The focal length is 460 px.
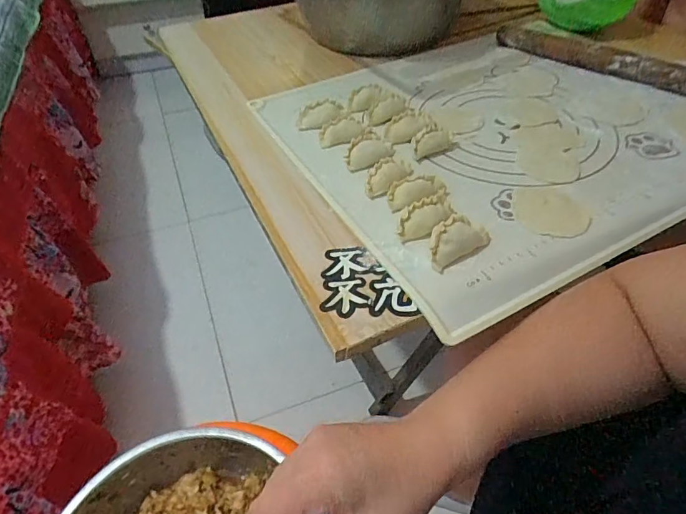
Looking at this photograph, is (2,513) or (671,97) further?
(671,97)

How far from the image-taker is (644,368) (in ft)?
1.028

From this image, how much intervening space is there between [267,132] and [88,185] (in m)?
0.850

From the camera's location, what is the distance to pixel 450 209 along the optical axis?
16.21 inches

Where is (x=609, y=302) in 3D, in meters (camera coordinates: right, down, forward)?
(0.193, 0.033, 0.333)

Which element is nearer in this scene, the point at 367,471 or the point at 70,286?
the point at 367,471

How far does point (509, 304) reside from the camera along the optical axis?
13.83 inches

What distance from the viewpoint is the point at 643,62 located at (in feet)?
1.821

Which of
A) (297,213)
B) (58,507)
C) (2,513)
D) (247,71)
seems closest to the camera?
(297,213)

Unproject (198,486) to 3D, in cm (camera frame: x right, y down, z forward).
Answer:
(-13.8, 21.8, 43.6)

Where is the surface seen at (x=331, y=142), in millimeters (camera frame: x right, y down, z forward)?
(-12, -124, 497)

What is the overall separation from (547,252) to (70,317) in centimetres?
73.0

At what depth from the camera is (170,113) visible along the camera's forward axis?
1569mm

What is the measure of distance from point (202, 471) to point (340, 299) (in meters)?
0.242

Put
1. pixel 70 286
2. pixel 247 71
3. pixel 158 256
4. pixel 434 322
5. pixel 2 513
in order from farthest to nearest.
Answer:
pixel 158 256
pixel 70 286
pixel 247 71
pixel 2 513
pixel 434 322

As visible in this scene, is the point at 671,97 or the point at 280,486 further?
the point at 671,97

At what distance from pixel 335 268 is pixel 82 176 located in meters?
1.009

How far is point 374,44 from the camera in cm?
72.7

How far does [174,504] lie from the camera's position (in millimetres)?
429

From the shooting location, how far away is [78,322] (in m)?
0.767

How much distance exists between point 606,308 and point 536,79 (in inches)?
14.91

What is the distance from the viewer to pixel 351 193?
440mm

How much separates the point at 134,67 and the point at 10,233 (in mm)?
1395
